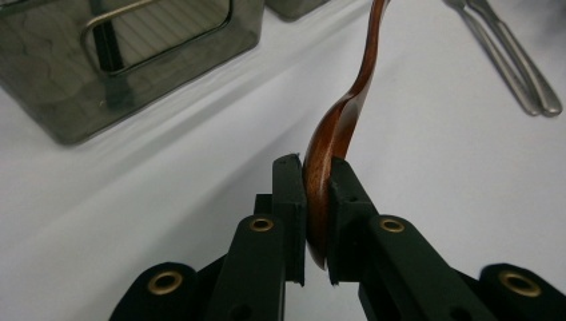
From the lens, point (x=459, y=47) is about 26.2 centimetres away.
From the lens, point (x=146, y=74) is about 16.2 centimetres away.
From the lens, point (x=278, y=59) is about 22.1 centimetres away.
From the lens, point (x=244, y=213) is about 16.2 centimetres away.
